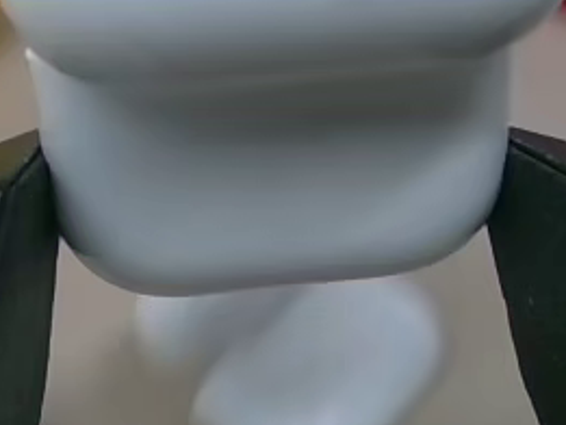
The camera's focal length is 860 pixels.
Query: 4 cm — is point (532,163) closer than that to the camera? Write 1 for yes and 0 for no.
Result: 0
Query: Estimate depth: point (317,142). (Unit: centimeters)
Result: Roughly 8.5 cm.
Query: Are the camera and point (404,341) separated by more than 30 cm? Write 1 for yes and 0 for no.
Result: 0
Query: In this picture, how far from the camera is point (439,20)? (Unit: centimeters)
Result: Roughly 7.2 cm.
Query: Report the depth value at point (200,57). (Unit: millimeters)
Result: It's about 71 mm away.
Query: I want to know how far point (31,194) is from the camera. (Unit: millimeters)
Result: 82 mm.
